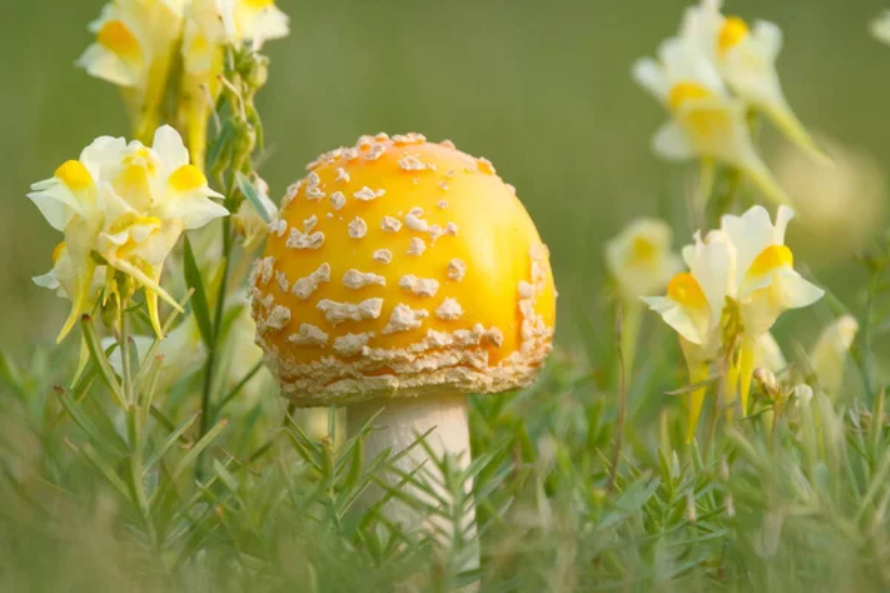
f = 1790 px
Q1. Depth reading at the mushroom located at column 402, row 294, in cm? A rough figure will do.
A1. Approximately 30 cm.

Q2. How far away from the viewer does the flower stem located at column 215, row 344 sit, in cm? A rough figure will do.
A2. The camera is 33 cm from the flower stem located at column 215, row 344.

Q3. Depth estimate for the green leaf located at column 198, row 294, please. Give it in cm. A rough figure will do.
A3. That's 32 cm.

